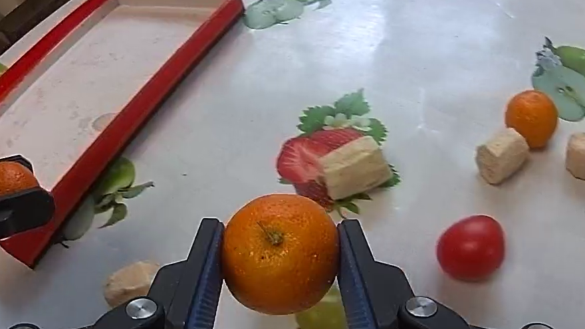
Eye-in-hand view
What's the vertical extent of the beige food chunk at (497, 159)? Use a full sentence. The beige food chunk at (497, 159) rises 2.4 cm from the table.
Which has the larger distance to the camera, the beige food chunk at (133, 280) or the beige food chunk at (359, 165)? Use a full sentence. Ranking the beige food chunk at (133, 280) and the beige food chunk at (359, 165) by depth, the farther comes out as the beige food chunk at (359, 165).
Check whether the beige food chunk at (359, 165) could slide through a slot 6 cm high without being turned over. yes
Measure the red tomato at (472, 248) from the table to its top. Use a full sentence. The red tomato at (472, 248) rises 2.6 cm from the table.
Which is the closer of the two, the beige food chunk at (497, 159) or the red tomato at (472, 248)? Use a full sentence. Of the beige food chunk at (497, 159) and the red tomato at (472, 248), nearest the camera position is the red tomato.
